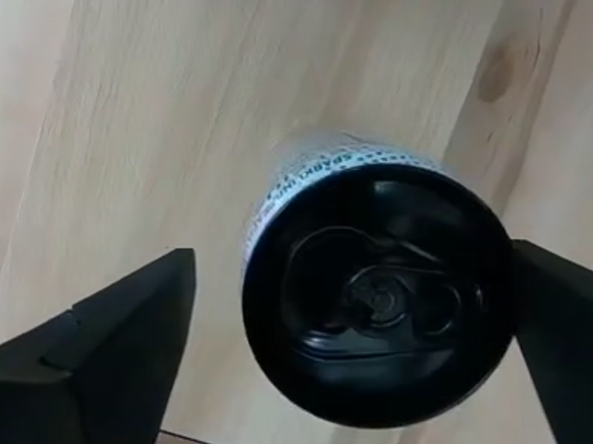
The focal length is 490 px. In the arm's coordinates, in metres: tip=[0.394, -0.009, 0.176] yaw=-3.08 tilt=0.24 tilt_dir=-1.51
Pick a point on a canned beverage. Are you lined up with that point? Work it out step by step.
Canned beverage: at (381, 319)
Going straight down, the gripper lands at: (337, 271)
Gap right in the image ≈ 0.008 m
Gap up in the image ≈ -0.006 m
Image right, in the arm's axes = (cos(yaw), sin(yaw)) = (cos(-3.08), sin(-3.08)) = (-0.998, -0.062)
Image up, in the arm's axes = (-sin(yaw), cos(yaw)) = (0.062, -0.998)
Move = gap right × image right + gap up × image up = 0.008 × (-0.998, -0.062) + (-0.006) × (0.062, -0.998) = (-0.008, 0.005) m
Goal = tip + move = (0.394, -0.009) + (-0.008, 0.005) = (0.386, -0.004) m
Distance to move = √((-0.008)² + 0.005²) = 0.009 m
Lined up (within 0.02 m)? 0.009 < 0.02, so yes
